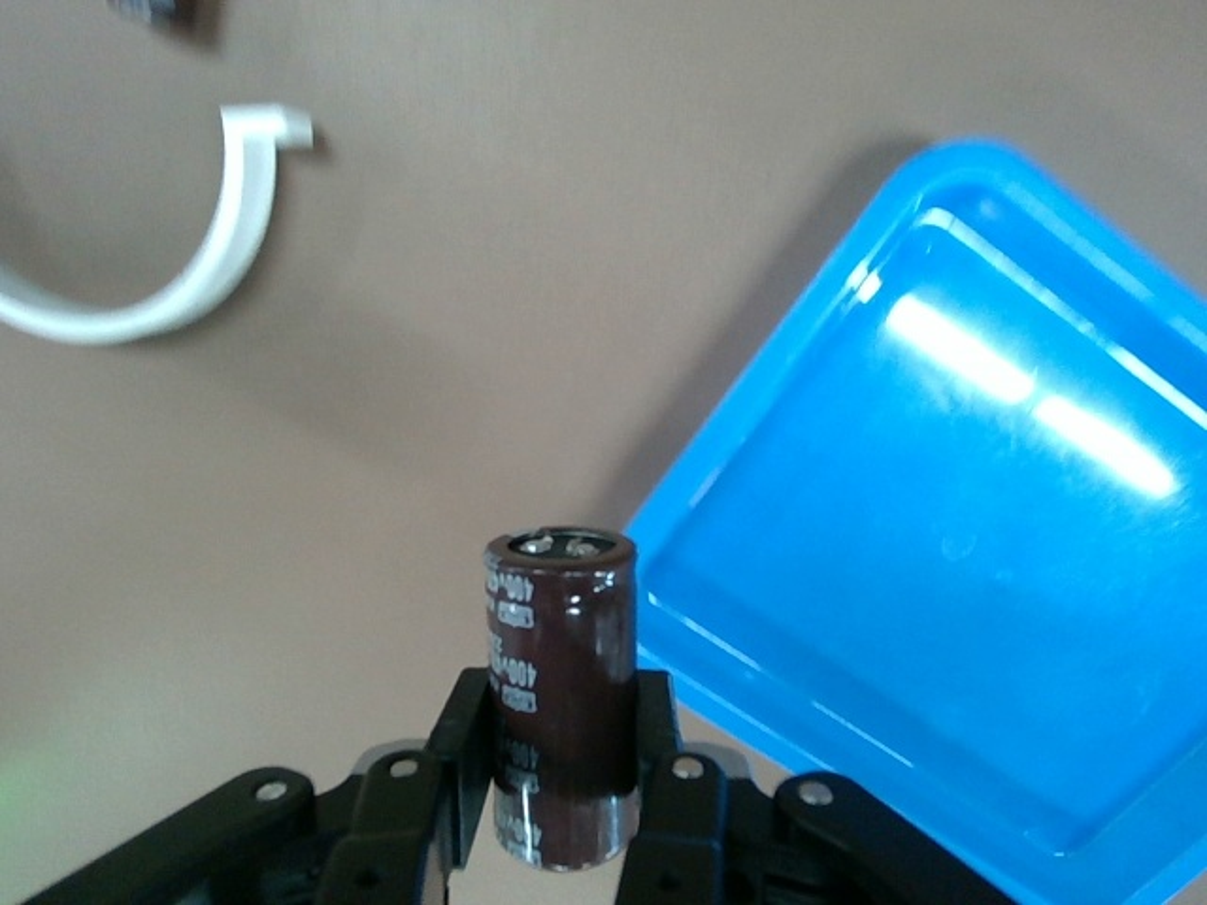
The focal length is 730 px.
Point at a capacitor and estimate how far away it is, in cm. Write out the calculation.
Position in the image: (561, 696)
Opposite edges: (559, 528), (562, 869)
Size in pixels = √((562 - 559)² + (869 - 528)²) = 341 px
Real size ≈ 6.6 cm
Distance from the camera = focal length · real size / size in pixels = 730 · 6.6 / 341 = 14.1 cm
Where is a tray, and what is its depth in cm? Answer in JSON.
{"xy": [794, 489], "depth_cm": 33.4}
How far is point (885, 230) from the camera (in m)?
0.273
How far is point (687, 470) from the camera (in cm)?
30.3
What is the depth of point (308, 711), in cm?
38.5
